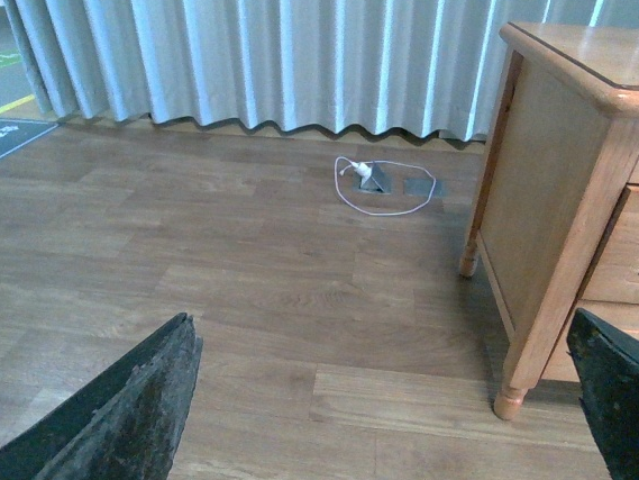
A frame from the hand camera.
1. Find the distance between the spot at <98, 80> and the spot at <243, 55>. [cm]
Roughly 59.6 cm in a straight line.
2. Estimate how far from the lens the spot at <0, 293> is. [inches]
The camera is 37.3 in from the spot at <0, 293>.
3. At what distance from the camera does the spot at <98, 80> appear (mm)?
It's roughly 1714 mm from the lens.
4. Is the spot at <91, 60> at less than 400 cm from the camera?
Yes.
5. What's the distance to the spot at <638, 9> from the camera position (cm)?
Around 125.9 cm.
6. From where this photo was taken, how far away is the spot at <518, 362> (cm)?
Maybe 61.1 cm.
